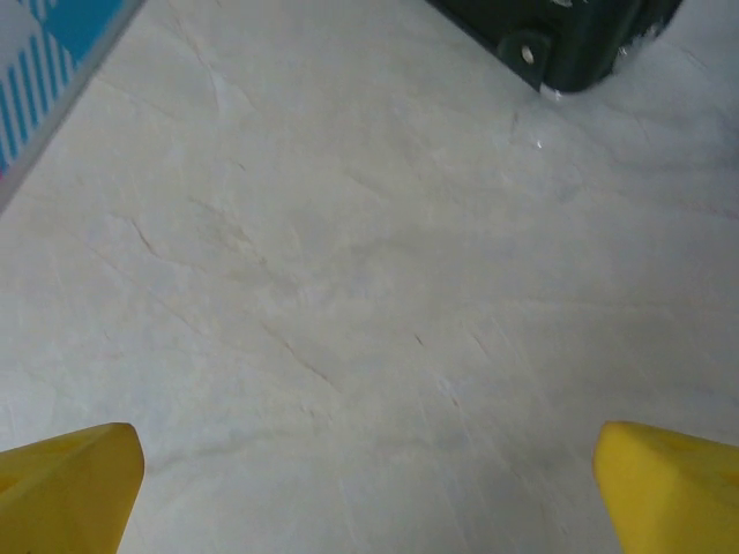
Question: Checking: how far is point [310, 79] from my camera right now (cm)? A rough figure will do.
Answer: 23 centimetres

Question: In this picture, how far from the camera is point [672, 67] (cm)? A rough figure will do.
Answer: 20 centimetres

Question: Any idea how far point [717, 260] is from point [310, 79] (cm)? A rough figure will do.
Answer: 20 centimetres

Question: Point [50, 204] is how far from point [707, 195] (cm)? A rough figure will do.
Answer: 30 centimetres

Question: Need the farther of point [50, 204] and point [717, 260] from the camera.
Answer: point [50, 204]

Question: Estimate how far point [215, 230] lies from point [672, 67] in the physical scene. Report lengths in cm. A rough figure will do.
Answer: 22 centimetres

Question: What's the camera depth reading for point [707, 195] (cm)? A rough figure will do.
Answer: 18 centimetres

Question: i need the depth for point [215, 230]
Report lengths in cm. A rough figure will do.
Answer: 21 centimetres

